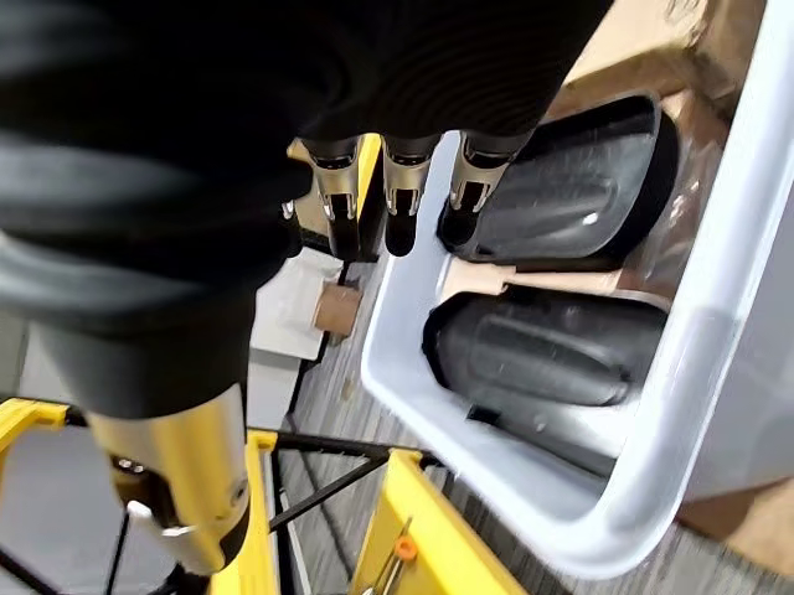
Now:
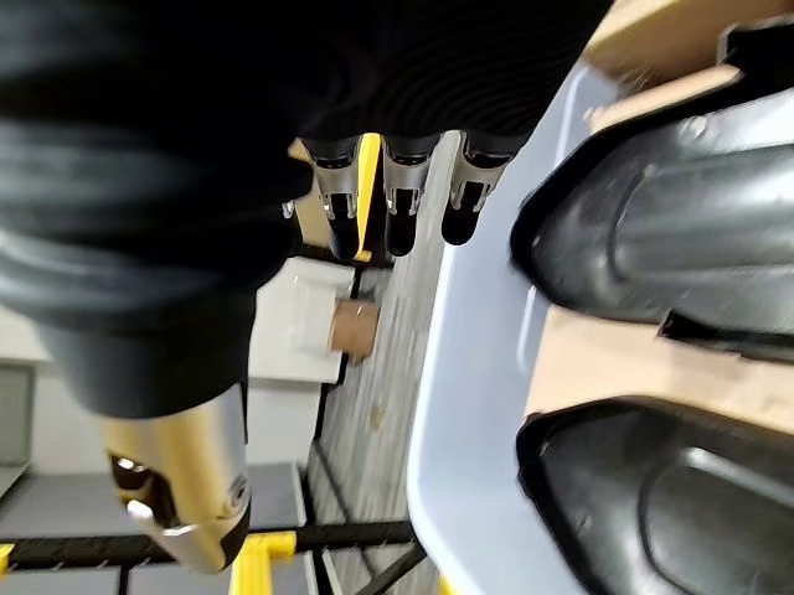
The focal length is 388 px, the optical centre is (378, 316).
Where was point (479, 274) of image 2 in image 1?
hidden
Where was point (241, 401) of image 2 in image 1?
on the gripper
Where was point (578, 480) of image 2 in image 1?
[450, 344]
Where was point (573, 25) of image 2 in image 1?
on the gripper
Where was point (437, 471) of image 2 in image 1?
[373, 349]
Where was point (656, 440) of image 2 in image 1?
[481, 315]
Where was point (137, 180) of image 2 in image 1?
on the gripper
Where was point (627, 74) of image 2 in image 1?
hidden
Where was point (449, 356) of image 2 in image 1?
[389, 282]
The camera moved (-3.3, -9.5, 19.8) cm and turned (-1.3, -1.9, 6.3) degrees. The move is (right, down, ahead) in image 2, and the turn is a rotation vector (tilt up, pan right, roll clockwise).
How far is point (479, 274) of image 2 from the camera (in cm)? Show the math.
Match in image 1: hidden, so can't triangulate
Depth ≈ 33.7 cm
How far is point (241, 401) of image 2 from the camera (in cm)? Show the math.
Match in image 1: it moves with the camera, so can't triangulate
Depth ≈ 7.3 cm
